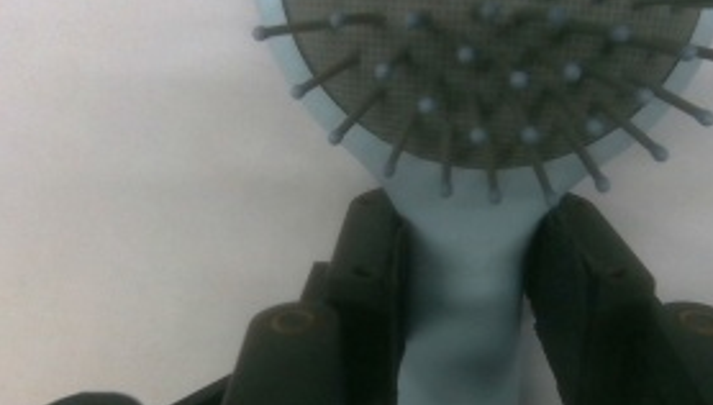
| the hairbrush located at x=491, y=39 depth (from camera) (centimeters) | 7.1 |
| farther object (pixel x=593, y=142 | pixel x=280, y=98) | pixel x=280, y=98 |
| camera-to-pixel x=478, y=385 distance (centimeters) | 8.7 |
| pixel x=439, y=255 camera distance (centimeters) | 8.6 |
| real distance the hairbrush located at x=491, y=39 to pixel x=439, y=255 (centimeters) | 3.3 |
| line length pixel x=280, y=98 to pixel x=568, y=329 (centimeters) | 7.1 |
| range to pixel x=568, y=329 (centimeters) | 7.5 |
